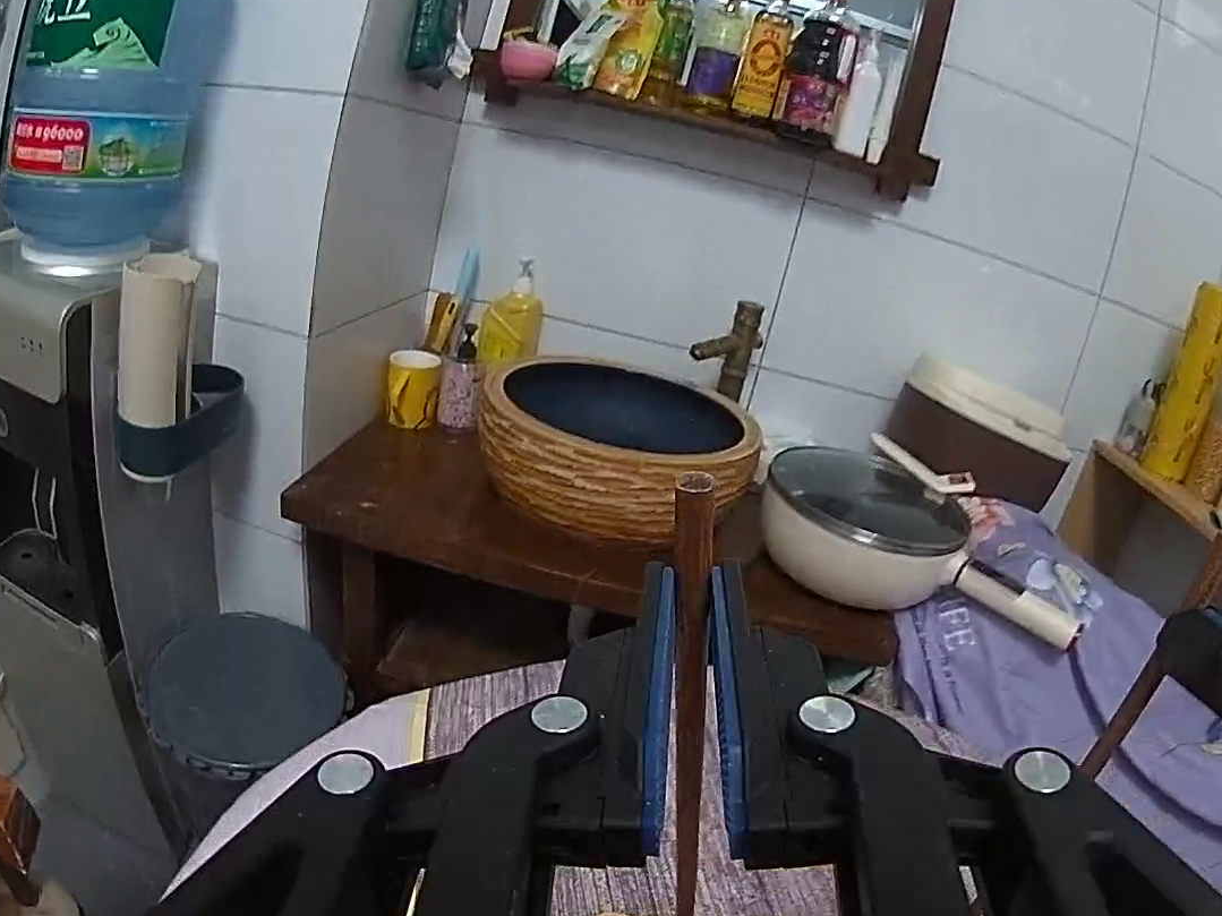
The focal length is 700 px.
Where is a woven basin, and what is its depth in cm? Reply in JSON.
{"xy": [586, 444], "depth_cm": 77.6}
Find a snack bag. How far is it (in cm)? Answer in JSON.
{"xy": [624, 66], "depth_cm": 96.6}
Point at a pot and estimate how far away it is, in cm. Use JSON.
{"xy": [851, 527], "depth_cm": 79.2}
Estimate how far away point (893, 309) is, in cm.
116.1
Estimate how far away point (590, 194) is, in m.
1.108
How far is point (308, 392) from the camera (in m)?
0.799
